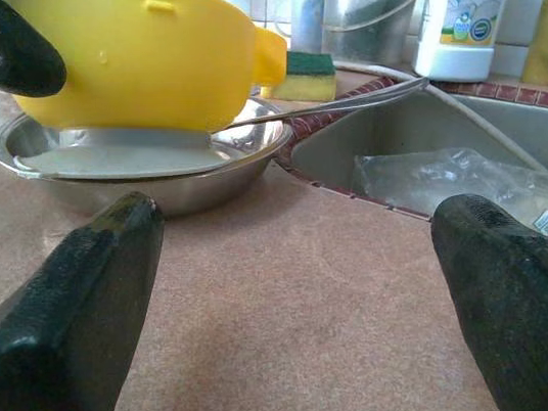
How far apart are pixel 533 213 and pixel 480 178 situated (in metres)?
0.057

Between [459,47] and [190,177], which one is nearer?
[190,177]

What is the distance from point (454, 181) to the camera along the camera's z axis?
418mm

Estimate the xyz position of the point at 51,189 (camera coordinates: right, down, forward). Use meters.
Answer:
(-0.084, -0.006, 0.153)

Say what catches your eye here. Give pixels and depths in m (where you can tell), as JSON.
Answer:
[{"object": "shallow steel dish", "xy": [197, 190], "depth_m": 0.168}, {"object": "spoon", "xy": [332, 104]}]

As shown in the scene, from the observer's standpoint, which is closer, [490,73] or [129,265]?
[129,265]

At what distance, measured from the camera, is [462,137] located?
456 mm

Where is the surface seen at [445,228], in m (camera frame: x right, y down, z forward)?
(0.039, 0.005, 0.093)

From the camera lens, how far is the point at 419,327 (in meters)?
0.133

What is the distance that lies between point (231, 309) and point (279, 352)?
0.023m

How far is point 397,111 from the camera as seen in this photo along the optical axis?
1.546 ft

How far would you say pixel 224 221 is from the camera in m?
0.185

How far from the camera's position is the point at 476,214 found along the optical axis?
85mm

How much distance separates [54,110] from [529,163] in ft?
1.498

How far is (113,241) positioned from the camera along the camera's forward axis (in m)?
0.072

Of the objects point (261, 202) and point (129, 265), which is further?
point (261, 202)

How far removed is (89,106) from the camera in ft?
0.480

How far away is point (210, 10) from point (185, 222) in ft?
0.291
